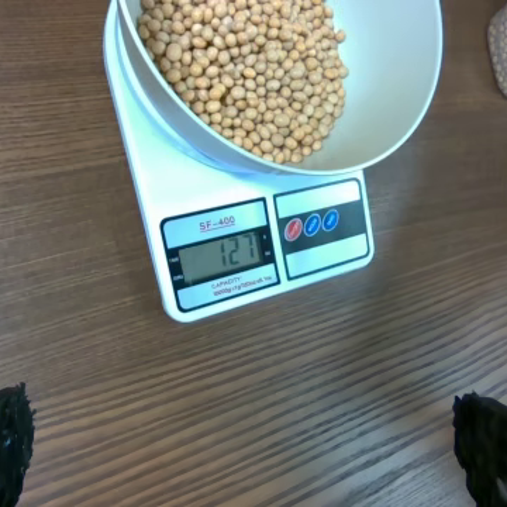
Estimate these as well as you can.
Operator: Does the extended centerline of the gripper come within 1.9 cm of the scale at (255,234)? True or false?
Robot: false
Operator: How far to the side of the end effector does the bowl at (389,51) lie?
Robot: 7.6 cm to the right
Operator: would 40 cm of forward travel leave the gripper short of the bowl
True or false?
Robot: false
